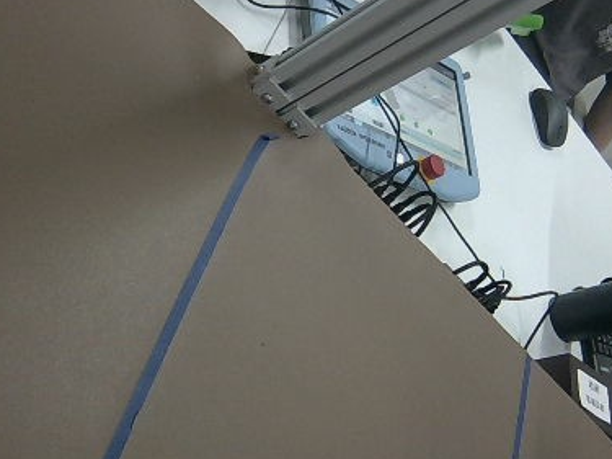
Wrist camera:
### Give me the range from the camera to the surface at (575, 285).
The surface at (575, 285) lies at roughly 121.0 cm from the camera.

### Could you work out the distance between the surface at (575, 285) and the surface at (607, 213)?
The distance of the surface at (575, 285) from the surface at (607, 213) is about 25.6 cm.

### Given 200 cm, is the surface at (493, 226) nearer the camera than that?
yep

